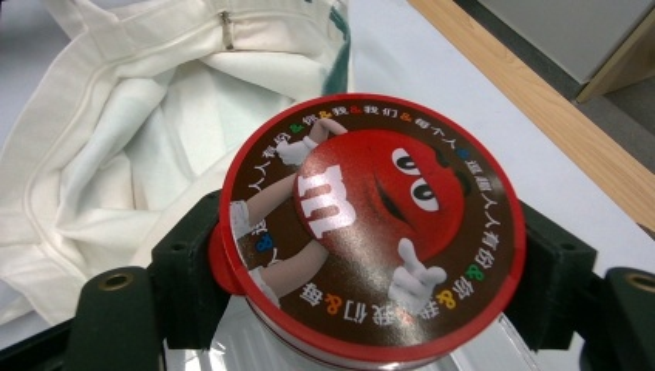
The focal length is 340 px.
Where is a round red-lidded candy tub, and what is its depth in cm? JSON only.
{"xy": [366, 248], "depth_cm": 7.2}
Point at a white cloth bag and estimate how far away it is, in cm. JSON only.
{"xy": [130, 110], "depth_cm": 28.0}
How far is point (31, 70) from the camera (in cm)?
35.6
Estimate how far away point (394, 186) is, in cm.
8.0
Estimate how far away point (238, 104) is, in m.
0.34
